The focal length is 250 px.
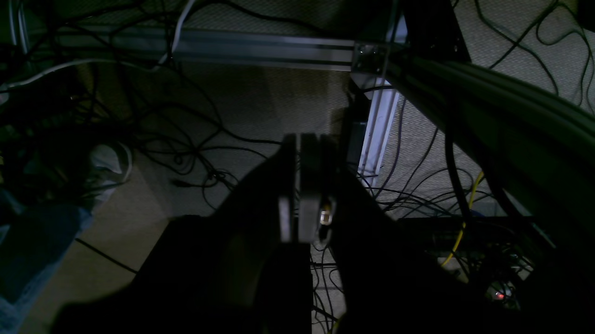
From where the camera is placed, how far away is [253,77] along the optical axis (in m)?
0.622

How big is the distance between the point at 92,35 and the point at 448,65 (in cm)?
67.0

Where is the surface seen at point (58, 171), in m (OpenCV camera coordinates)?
(-0.743, 0.007, 0.758)

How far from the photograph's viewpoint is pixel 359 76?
55.3cm

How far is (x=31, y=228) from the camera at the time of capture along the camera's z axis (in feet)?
1.962

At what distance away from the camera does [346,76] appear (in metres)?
0.611

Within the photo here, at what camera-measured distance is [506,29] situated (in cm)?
60.4

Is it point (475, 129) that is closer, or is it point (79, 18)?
point (475, 129)

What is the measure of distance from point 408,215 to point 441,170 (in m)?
0.199

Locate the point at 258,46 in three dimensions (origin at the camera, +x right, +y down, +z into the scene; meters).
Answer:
(-0.091, -0.253, 0.519)

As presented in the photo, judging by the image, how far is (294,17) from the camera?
0.544 metres

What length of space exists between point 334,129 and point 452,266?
669mm

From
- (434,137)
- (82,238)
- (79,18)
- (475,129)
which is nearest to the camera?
(475,129)

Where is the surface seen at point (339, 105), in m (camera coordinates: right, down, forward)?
(0.096, -0.164, 0.650)

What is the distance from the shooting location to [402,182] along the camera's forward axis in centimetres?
81.0

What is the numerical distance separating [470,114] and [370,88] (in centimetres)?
34.9

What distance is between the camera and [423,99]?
31.3 cm

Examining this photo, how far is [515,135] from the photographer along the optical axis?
0.191 meters

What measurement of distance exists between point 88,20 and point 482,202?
1196 millimetres

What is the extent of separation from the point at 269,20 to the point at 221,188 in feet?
1.641

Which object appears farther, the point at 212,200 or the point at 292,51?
the point at 212,200

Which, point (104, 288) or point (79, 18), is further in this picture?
point (104, 288)

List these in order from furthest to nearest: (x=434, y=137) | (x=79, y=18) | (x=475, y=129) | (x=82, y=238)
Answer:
(x=82, y=238), (x=434, y=137), (x=79, y=18), (x=475, y=129)
